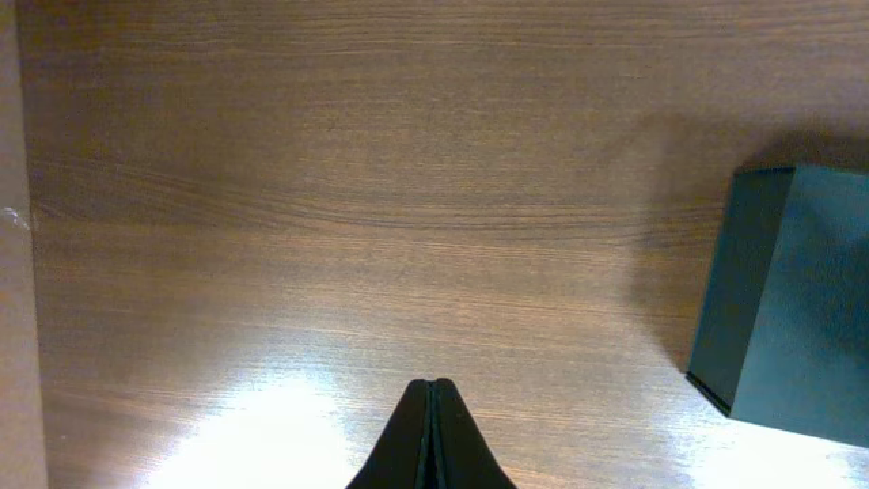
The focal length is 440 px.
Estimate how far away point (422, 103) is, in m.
0.41
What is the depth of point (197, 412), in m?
0.48
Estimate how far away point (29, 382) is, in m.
0.51
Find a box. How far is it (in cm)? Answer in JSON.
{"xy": [780, 357], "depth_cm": 29.8}
